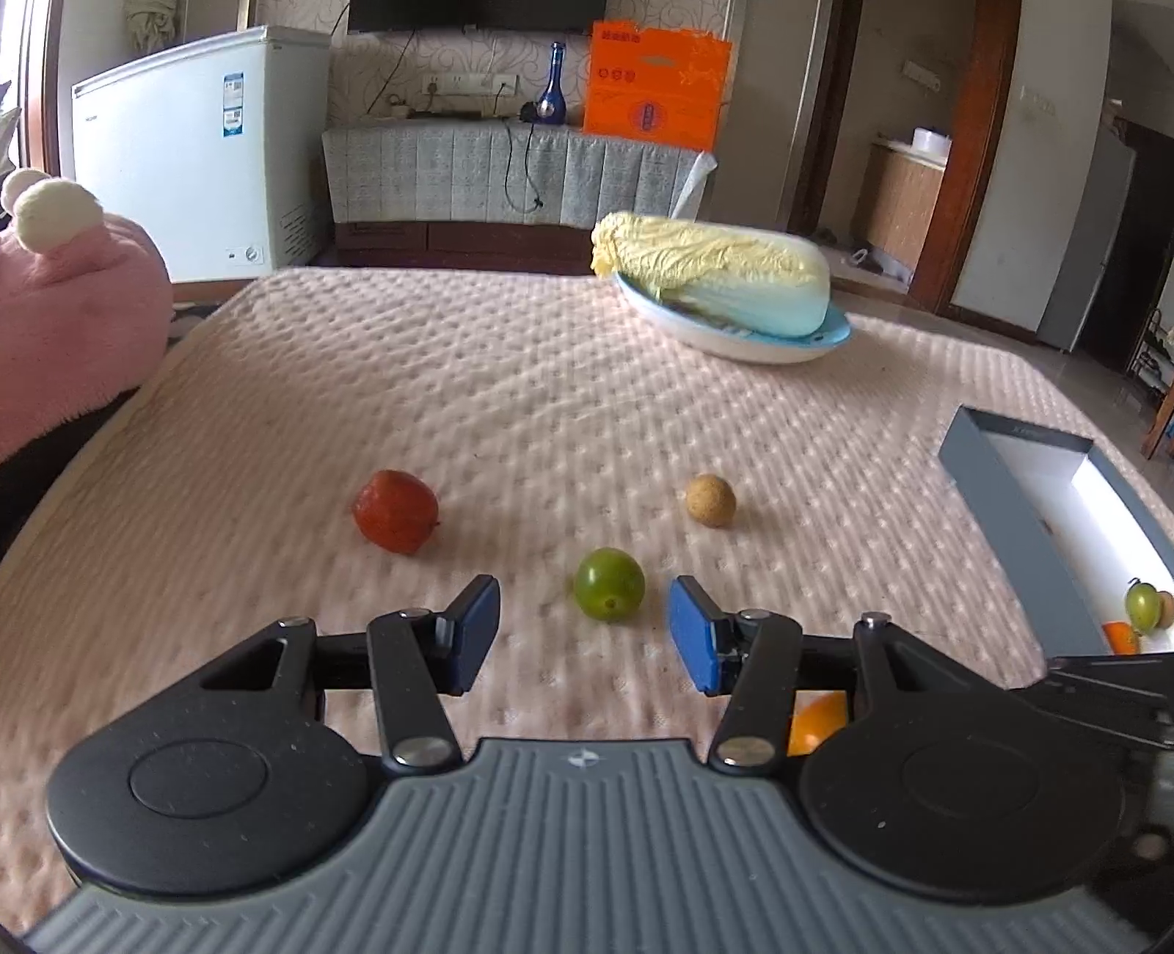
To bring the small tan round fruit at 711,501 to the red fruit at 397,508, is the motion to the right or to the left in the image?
left
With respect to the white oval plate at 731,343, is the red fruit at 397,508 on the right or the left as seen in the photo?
left
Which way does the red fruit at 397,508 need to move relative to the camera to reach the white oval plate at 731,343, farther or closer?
farther
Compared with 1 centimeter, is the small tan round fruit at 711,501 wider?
yes
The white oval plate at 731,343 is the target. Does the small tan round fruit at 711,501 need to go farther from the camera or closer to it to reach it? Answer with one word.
farther
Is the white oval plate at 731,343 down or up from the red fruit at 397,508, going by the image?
up
